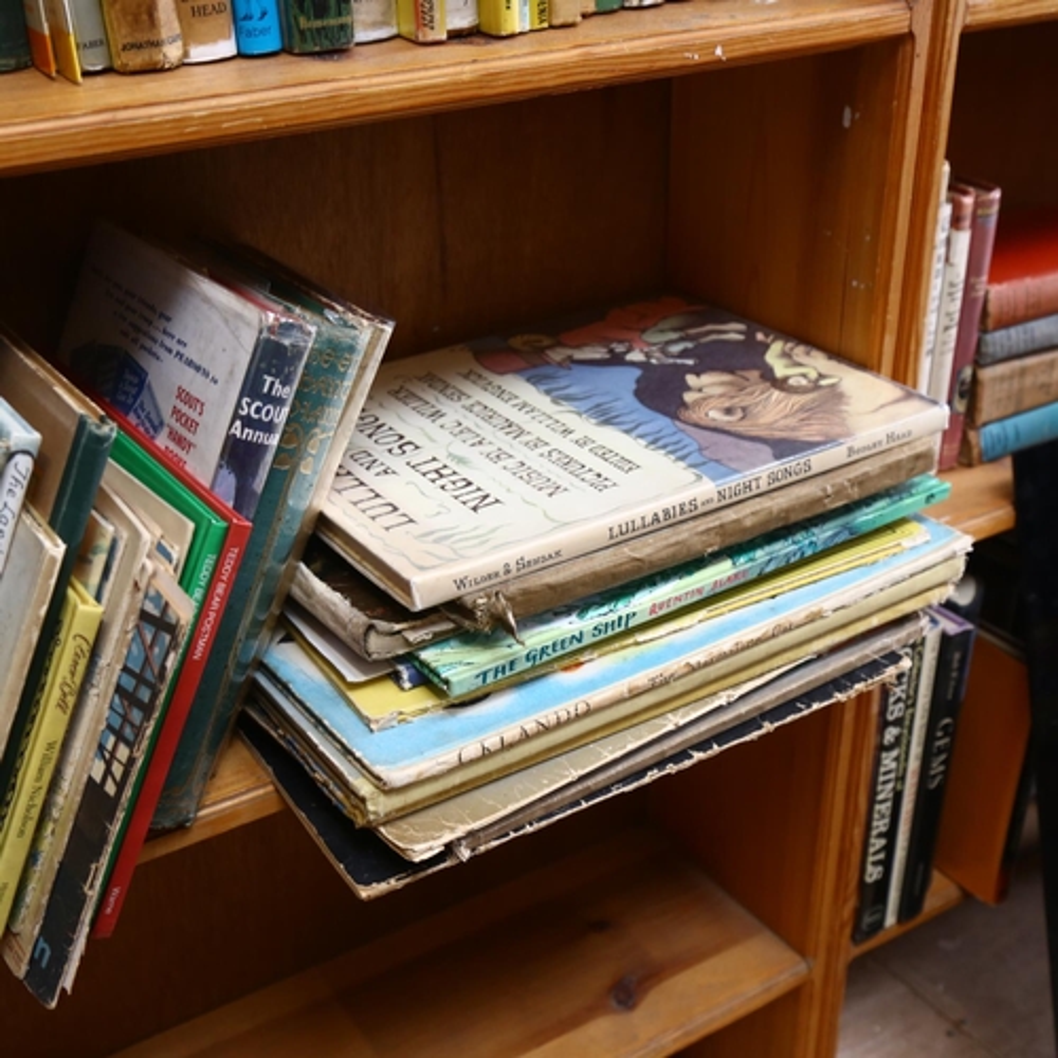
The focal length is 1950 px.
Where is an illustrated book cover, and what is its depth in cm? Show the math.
Location: (593, 441)
Opposite edges: (326, 504), (936, 403)
Size in the image = √((936 − 326)² + (504 − 403)²) = 618 px
Actual size ≈ 33.3 cm
Distance from the camera = focal length × actual size / size in the image = 1950 × 33.3 / 618 = 105.1 cm
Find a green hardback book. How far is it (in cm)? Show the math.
Location: (278, 515)
Opposite edges: (185, 824), (337, 299)
Size in the image = √((337 − 185)² + (824 − 299)²) = 547 px
Actual size ≈ 26.1 cm
Distance from the camera = focal length × actual size / size in the image = 1950 × 26.1 / 547 = 93.0 cm
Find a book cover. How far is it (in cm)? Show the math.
Location: (595, 678)
Opposite edges: (341, 741), (963, 551)
Size in the image = √((963 − 341)² + (741 − 551)²) = 650 px
Actual size ≈ 33.0 cm
Distance from the camera = focal length × actual size / size in the image = 1950 × 33.0 / 650 = 99.0 cm
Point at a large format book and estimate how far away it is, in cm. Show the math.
Location: (563, 773)
Opposite edges: (316, 836), (894, 671)
Size in the image = √((894 − 316)² + (836 − 671)²) = 601 px
Actual size ≈ 30.9 cm
Distance from the camera = focal length × actual size / size in the image = 1950 × 30.9 / 601 = 100.3 cm
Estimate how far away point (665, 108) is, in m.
1.19
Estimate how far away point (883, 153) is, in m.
1.05
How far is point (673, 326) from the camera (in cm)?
117.3
